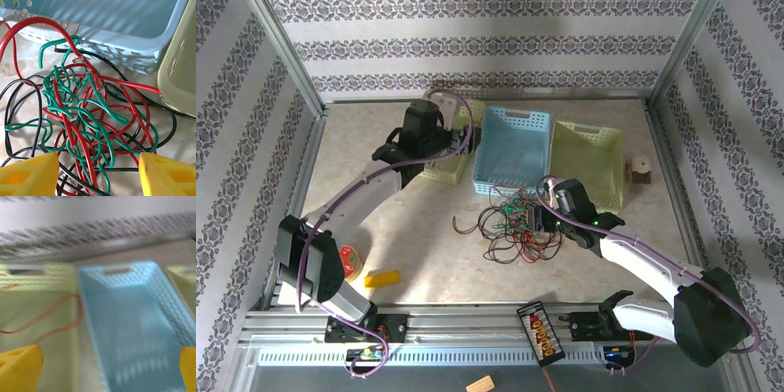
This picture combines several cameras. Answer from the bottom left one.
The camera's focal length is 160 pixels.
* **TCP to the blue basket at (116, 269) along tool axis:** 33 centimetres
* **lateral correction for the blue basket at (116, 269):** Right
